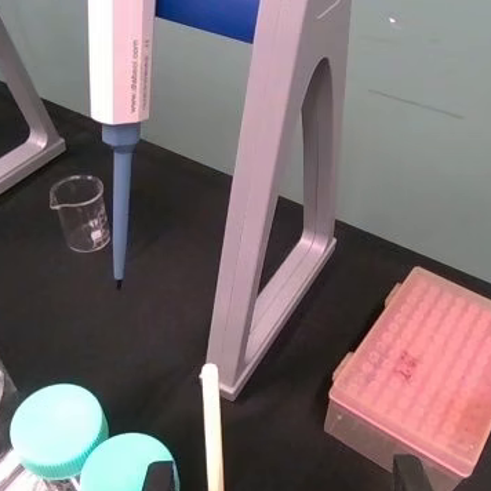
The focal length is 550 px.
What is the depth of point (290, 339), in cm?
38.4
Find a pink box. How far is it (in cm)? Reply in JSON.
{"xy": [422, 389], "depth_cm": 30.3}
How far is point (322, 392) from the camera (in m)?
0.357
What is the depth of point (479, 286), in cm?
42.0
